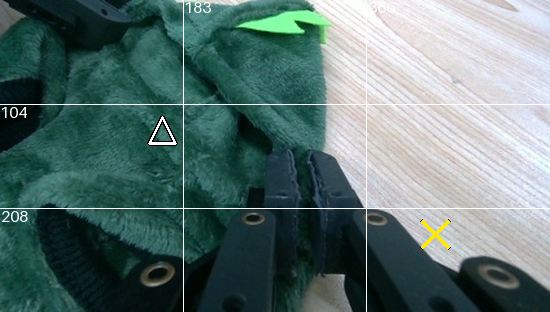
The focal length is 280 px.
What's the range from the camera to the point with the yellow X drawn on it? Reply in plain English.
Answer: From the viewpoint of this photo, the point with the yellow X drawn on it is 10.6 centimeters away.
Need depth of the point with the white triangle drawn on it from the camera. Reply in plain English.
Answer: From where the picture was taken, the point with the white triangle drawn on it is about 9.2 centimeters away.
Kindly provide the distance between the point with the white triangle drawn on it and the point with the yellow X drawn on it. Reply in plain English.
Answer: The vector from the point with the white triangle drawn on it to the point with the yellow X drawn on it has a length of 10.5 centimeters.
